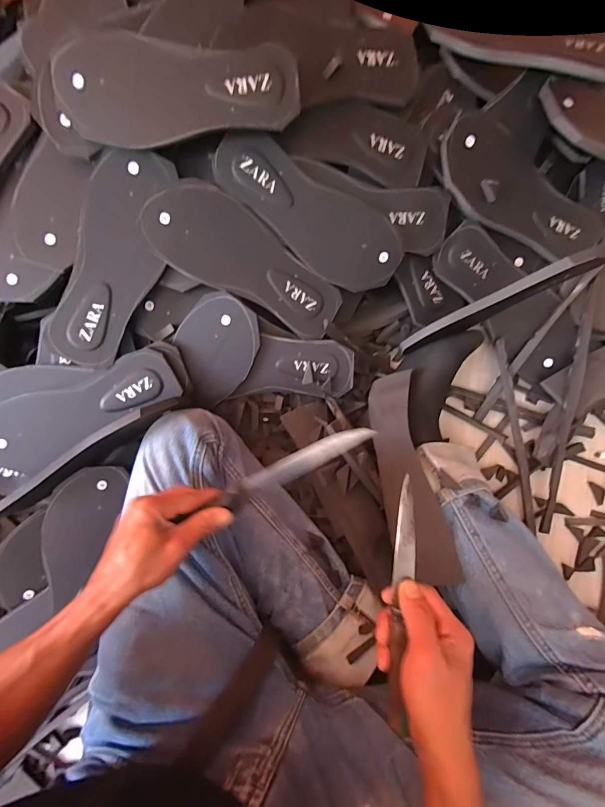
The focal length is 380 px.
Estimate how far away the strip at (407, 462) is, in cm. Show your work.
Edges: (380, 377), (434, 586)
Actual size ≈ 26.6 cm
Size in the image = √((434 − 380)² + (586 − 377)²) = 216 px
Depth = focal length × actual size ÷ size in the image = 380 × 26.6 ÷ 216 = 46.8 cm
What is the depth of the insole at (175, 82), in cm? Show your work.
Edges: (52, 90), (299, 90)
Actual size ≈ 25.7 cm
Size in the image = 299 − 52 = 247 px
Depth = focal length × actual size ÷ size in the image = 380 × 25.7 ÷ 247 = 39.5 cm
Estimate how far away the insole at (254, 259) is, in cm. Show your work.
Edges: (146, 202), (338, 310)
Actual size ≈ 26.8 cm
Size in the image = √((338 − 146)² + (310 − 202)²) = 220 px
Depth = focal length × actual size ÷ size in the image = 380 × 26.8 ÷ 220 = 46.3 cm
